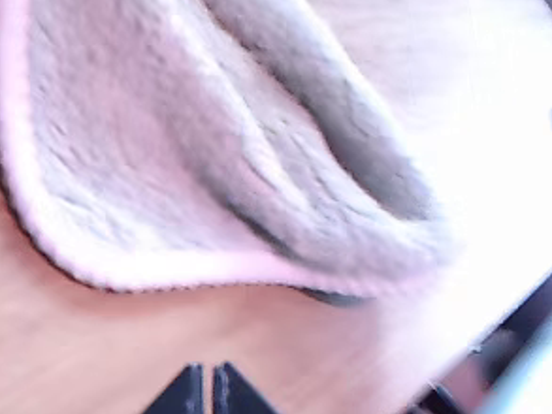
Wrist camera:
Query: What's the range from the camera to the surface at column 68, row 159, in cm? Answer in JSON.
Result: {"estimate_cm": 23.2}
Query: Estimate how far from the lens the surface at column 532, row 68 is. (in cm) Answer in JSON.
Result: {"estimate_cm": 65.4}
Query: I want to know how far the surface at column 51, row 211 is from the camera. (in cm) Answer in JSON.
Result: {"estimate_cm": 21.9}
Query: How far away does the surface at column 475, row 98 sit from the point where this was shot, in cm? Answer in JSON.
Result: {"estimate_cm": 53.3}
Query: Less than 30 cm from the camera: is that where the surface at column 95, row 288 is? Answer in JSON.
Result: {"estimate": true}
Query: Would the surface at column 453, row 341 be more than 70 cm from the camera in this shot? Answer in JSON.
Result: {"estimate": false}
